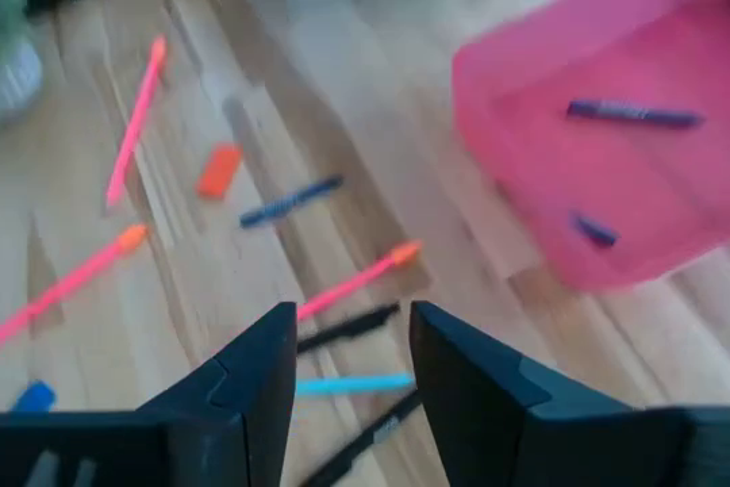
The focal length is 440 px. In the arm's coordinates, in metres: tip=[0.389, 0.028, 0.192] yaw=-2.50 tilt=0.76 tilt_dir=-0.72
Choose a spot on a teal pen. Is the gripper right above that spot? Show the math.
Teal pen: pixel (330, 386)
Spot straight below the gripper: (391, 384)
Gap right in the picture ≈ -0.041 m
Gap up in the picture ≈ -0.001 m
Picture right, in the arm's axes = (cos(yaw), sin(yaw)) = (cos(-2.50), sin(-2.50)) = (-0.801, -0.598)
Picture up, in the arm's axes = (-sin(yaw), cos(yaw)) = (0.598, -0.801)
Move = gap right × picture right + gap up × picture up = -0.041 × (-0.801, -0.598) + (-0.001) × (0.598, -0.801) = (0.032, 0.025) m
Target = tip + move = (0.389, 0.028) + (0.032, 0.025) = (0.421, 0.053) m
Distance to move = √(0.032² + 0.025²) = 0.041 m
Lined up (within 0.02 m)? 0.041 ≥ 0.02, so no
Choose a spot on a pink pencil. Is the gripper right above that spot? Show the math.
Pink pencil: pixel (160, 46)
Spot straight below the gripper: (391, 384)
Gap right in the picture ≈ -0.206 m
Gap up in the picture ≈ 0.317 m
Picture right, in the arm's axes = (cos(yaw), sin(yaw)) = (cos(-2.50), sin(-2.50)) = (-0.801, -0.598)
Picture up, in the arm's axes = (-sin(yaw), cos(yaw)) = (0.598, -0.801)
Move = gap right × picture right + gap up × picture up = -0.206 × (-0.801, -0.598) + 0.317 × (0.598, -0.801) = (0.355, -0.131) m
Target = tip + move = (0.389, 0.028) + (0.355, -0.131) = (0.744, -0.103) m
Distance to move = √(0.355² + (-0.131)²) = 0.378 m
Lined up (within 0.02 m)? 0.378 ≥ 0.02, so no
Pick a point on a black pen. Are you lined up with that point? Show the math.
Black pen: pixel (337, 467)
Spot straight below the gripper: (391, 384)
Gap right in the picture ≈ -0.036 m
Gap up in the picture ≈ -0.050 m
Picture right, in the arm's axes = (cos(yaw), sin(yaw)) = (cos(-2.50), sin(-2.50)) = (-0.801, -0.598)
Picture up, in the arm's axes = (-sin(yaw), cos(yaw)) = (0.598, -0.801)
Move = gap right × picture right + gap up × picture up = -0.036 × (-0.801, -0.598) + (-0.050) × (0.598, -0.801) = (-0.001, 0.062) m
Target = tip + move = (0.389, 0.028) + (-0.001, 0.062) = (0.388, 0.090) m
Distance to move = √((-0.001)² + 0.062²) = 0.062 m
Lined up (within 0.02 m)? 0.062 ≥ 0.02, so no
